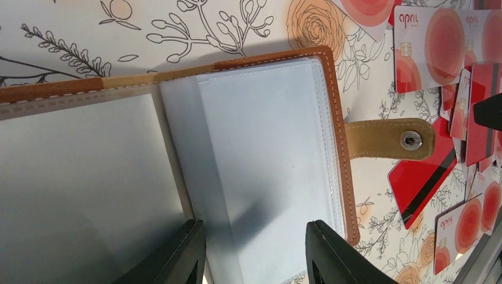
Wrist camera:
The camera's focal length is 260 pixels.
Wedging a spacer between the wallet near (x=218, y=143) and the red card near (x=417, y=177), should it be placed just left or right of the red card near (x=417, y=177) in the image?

left

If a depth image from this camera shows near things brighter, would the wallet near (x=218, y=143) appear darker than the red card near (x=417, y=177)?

no

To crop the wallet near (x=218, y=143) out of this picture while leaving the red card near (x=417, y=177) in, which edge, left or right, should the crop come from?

left

